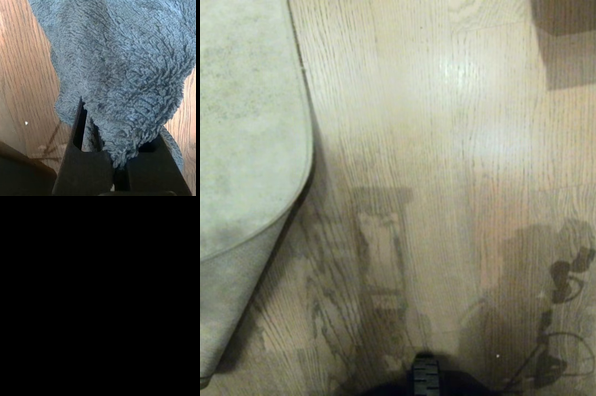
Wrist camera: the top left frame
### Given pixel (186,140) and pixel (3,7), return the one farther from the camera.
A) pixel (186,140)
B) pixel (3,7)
A

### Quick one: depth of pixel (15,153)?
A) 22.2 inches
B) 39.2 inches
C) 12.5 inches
A

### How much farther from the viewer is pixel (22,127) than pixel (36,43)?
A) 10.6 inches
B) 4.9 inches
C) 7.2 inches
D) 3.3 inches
D

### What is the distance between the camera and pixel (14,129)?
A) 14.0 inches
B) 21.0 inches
B

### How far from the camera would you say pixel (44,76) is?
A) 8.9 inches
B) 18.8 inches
B

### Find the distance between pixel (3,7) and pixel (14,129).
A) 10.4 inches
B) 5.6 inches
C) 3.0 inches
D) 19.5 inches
A

